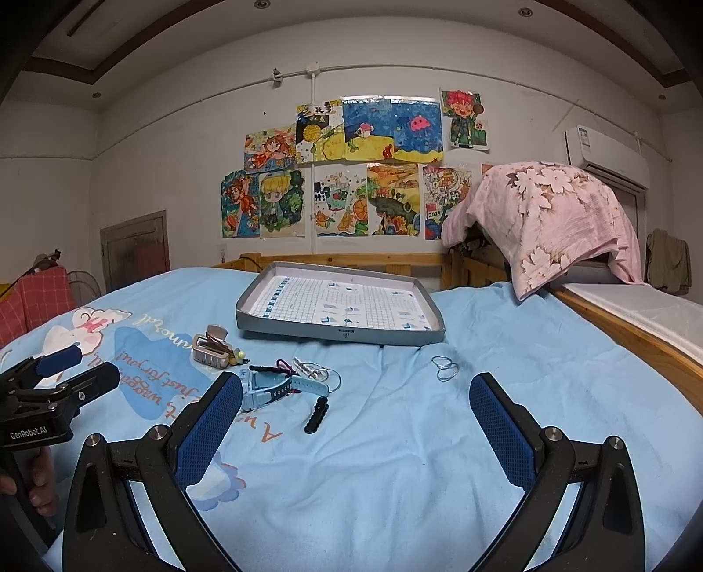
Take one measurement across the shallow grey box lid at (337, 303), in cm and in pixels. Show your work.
Physical size ≈ 37.4 cm
Edges: (241, 295), (440, 313)
Size in the image = √((440 - 241)² + (313 - 295)²) = 200 px
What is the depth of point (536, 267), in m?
0.472
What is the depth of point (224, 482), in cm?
16.2
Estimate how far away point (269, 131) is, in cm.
122.5
